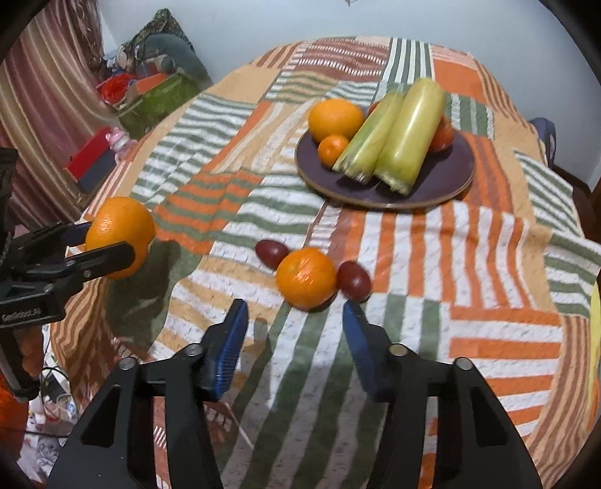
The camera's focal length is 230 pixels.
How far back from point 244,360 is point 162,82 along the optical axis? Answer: The difference in camera distance, point 162,82 minus point 244,360, is 85.5 centimeters.
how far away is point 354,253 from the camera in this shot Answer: In camera coordinates, point 354,253 has a depth of 15.7 centimeters.
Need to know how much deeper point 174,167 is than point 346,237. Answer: The offset in depth of point 174,167 relative to point 346,237 is 13.7 centimeters.
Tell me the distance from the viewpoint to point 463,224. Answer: From where the picture was taken, point 463,224 is about 14.1 centimeters away.
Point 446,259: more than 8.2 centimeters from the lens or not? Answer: yes
